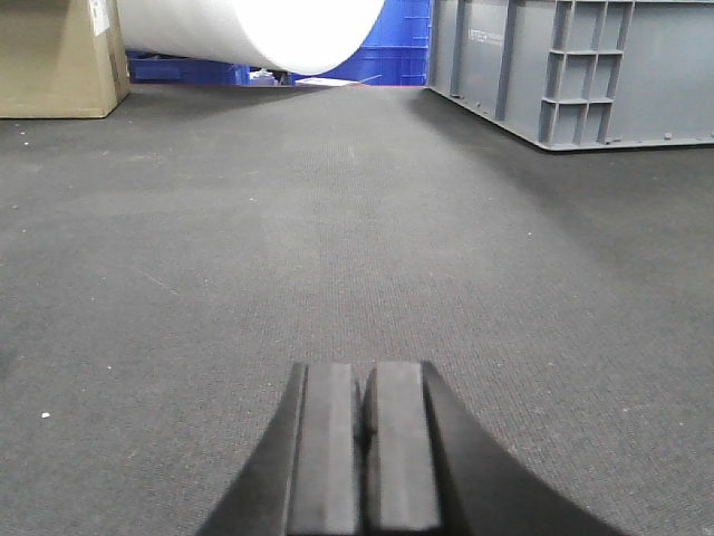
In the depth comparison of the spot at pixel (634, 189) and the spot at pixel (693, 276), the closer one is the spot at pixel (693, 276).
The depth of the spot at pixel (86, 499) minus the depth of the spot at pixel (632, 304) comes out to -16 cm.
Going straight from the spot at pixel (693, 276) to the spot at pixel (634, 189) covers 22 cm.
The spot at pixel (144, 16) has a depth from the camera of 114 cm.
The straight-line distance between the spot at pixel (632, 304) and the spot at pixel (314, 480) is 40 cm.
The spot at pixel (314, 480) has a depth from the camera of 8 cm.
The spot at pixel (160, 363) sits 35 cm from the camera.
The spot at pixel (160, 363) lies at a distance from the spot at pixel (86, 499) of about 10 cm.
